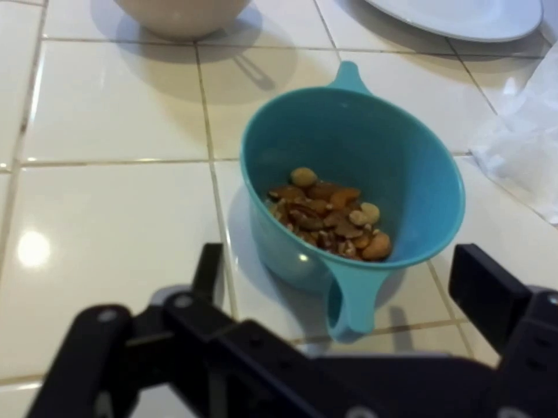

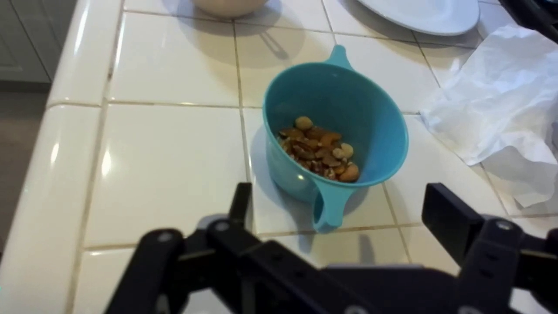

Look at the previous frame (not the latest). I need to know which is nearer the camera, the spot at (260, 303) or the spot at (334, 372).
The spot at (334, 372).
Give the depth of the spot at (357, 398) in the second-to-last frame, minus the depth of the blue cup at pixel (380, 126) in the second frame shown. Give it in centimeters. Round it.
-15 cm.
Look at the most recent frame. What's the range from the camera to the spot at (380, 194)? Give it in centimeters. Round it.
About 25 cm.
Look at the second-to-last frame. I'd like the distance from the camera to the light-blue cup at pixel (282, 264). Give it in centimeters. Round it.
About 19 cm.
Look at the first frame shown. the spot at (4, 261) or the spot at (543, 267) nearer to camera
The spot at (4, 261).
